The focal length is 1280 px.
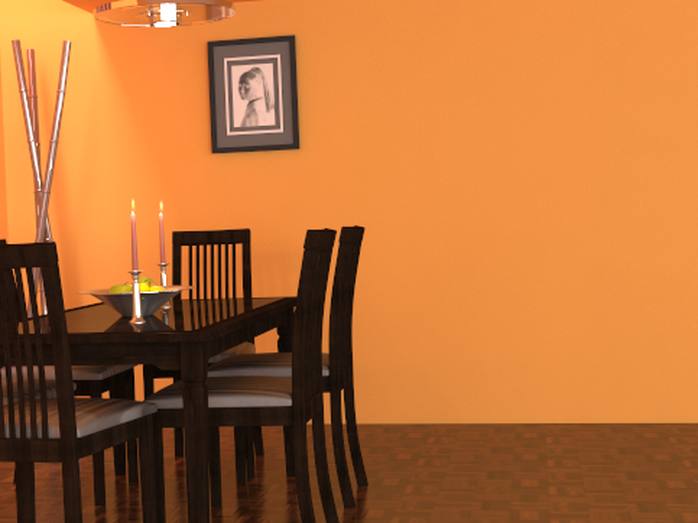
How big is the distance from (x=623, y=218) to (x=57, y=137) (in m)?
2.21

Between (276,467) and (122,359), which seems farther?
(276,467)

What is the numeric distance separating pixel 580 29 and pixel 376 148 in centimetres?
89

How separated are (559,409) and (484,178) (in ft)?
3.07

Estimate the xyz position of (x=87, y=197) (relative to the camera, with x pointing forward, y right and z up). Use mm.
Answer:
(5277, -1091, 268)

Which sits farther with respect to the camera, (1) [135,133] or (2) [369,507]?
(1) [135,133]

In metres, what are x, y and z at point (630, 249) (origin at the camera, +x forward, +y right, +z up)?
(4.98, 1.06, 0.05)

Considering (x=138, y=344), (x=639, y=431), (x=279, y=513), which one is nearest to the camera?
(x=138, y=344)

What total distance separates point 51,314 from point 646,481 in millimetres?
2049

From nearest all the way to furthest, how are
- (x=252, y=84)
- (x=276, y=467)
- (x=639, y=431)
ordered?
(x=276, y=467) → (x=639, y=431) → (x=252, y=84)

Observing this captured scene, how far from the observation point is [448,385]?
510 cm

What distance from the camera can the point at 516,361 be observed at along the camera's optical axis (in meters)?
5.06

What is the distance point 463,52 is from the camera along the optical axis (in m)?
5.04

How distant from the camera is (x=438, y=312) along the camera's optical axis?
5.09m

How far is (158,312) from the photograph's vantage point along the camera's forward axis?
143 inches

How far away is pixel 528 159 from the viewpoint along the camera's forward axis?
5020mm

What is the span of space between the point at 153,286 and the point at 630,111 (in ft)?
7.40

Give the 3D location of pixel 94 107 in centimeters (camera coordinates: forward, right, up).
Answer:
(525, -106, 64)

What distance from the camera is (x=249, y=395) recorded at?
312cm

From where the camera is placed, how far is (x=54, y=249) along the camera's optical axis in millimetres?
2655

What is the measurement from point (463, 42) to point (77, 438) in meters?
2.81

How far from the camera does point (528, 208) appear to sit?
16.5 ft
